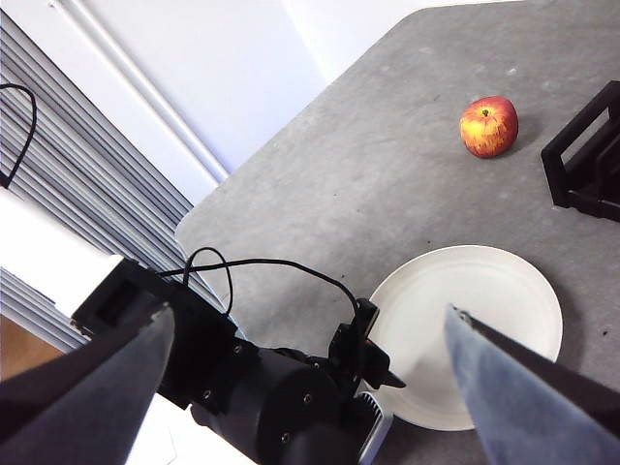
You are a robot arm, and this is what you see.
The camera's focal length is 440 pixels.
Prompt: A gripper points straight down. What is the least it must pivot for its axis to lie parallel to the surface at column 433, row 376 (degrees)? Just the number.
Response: 89

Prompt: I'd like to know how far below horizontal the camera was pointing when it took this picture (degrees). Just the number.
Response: 36

